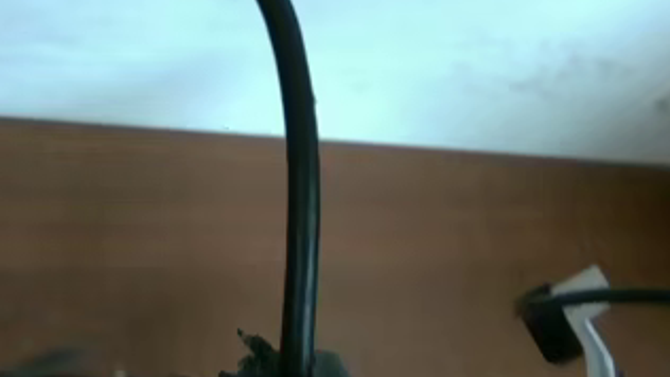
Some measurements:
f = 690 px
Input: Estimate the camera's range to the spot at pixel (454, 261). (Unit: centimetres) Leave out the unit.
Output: 78.3
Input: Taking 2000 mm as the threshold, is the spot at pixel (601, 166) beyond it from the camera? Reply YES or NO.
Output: NO
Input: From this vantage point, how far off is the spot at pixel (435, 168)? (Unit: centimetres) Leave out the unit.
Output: 84.5
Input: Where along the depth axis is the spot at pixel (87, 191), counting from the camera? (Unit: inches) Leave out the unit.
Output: 24.9
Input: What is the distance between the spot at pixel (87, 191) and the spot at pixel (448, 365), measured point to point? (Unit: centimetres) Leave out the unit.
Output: 39.3
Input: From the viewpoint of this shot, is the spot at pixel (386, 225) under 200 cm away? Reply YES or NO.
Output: YES
